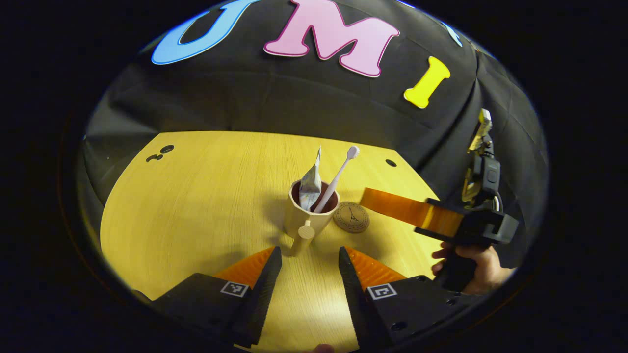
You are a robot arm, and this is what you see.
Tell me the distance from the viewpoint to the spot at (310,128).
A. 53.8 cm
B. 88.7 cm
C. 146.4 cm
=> A
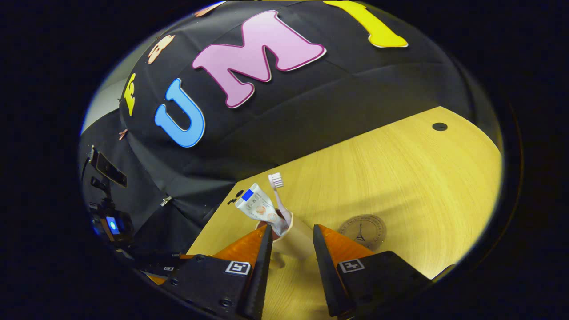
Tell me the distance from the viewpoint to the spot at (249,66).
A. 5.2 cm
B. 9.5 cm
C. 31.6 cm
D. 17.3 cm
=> C
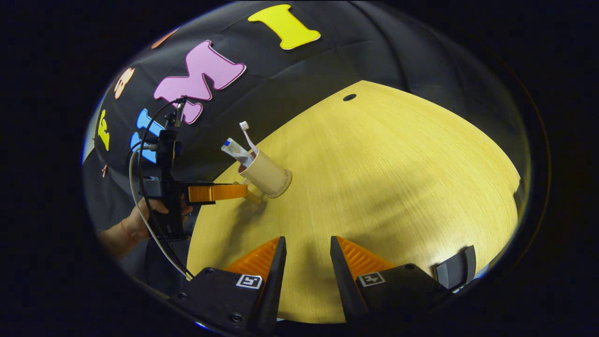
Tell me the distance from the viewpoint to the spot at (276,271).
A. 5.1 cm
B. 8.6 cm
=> B
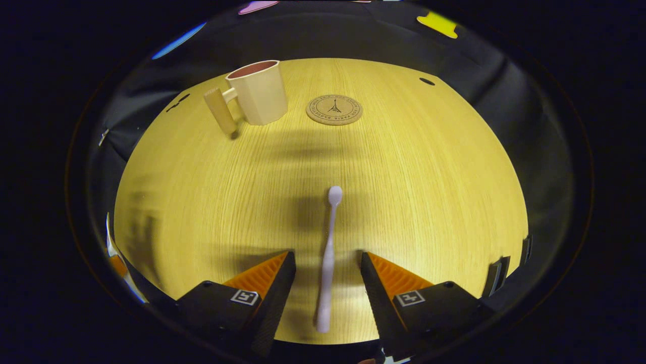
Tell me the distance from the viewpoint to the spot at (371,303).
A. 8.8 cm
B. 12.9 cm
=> A
